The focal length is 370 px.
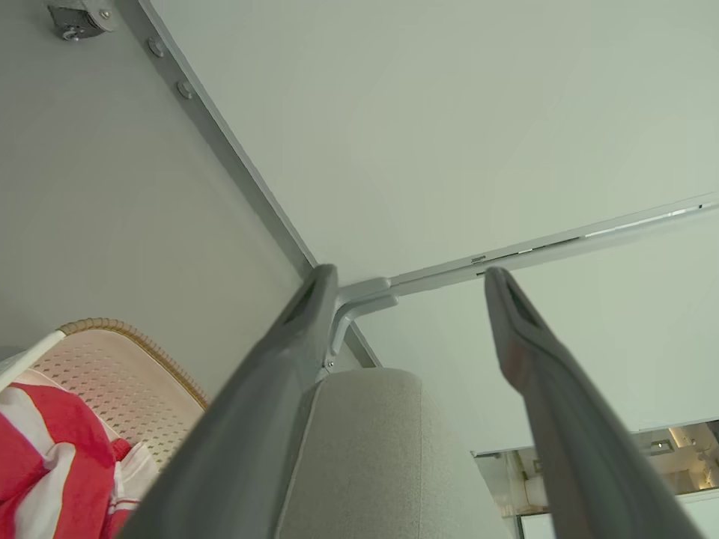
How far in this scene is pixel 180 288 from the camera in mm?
685

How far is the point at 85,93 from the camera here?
603mm

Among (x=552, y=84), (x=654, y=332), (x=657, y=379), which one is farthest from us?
(x=657, y=379)

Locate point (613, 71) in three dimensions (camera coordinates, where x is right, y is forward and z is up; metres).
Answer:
(0.462, 0.602, 0.363)

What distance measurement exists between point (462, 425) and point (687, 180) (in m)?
1.11

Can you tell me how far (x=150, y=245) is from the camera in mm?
652

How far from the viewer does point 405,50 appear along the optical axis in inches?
25.30

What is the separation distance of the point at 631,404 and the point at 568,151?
106.0cm

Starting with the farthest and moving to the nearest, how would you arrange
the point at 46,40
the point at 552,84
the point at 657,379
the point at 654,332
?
the point at 657,379, the point at 654,332, the point at 552,84, the point at 46,40

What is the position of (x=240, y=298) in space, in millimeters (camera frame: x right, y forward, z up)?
(-250, 814, -60)

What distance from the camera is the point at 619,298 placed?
942mm

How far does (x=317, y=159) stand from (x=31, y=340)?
0.56 m

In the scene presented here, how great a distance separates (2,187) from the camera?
476 millimetres

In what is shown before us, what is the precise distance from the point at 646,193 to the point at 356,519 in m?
0.86

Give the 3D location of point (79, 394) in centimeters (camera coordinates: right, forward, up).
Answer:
(-34.5, 48.2, -15.4)

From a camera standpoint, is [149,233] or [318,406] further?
[318,406]

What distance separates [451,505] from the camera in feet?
2.01

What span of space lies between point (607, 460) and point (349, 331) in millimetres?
1119

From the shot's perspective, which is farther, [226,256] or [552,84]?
[226,256]

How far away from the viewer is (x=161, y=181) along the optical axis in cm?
70.2

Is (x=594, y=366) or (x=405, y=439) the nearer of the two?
(x=405, y=439)

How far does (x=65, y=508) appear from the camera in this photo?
1.226 feet

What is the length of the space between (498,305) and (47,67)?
746 millimetres
